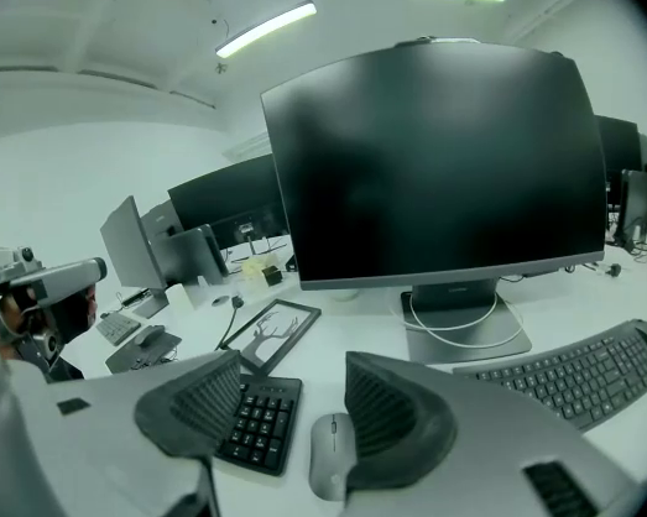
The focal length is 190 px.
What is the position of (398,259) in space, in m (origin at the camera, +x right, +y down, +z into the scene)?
(0.100, 0.001, 0.244)

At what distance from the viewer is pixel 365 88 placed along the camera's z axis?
0.188m

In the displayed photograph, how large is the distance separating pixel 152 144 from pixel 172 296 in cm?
245.3

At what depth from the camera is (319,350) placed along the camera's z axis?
13.01 inches

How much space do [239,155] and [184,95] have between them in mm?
1428

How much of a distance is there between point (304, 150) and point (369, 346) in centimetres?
33.4

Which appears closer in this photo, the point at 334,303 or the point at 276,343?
the point at 276,343

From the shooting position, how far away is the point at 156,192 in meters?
1.591

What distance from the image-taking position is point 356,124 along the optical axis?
20.7 centimetres

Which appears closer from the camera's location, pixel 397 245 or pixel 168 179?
pixel 397 245

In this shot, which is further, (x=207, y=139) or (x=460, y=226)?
(x=207, y=139)

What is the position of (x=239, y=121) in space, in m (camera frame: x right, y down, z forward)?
(-1.458, -2.519, 2.703)

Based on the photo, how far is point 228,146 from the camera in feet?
9.296

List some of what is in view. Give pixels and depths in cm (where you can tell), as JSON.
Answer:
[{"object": "black keyboard", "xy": [260, 419], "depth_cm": 19.9}, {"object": "grey mouse", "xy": [330, 455]}]

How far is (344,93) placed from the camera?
0.196 meters

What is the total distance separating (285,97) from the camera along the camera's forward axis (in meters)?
0.213

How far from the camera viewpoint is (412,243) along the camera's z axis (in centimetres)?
23.3

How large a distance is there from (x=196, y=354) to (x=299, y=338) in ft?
0.852
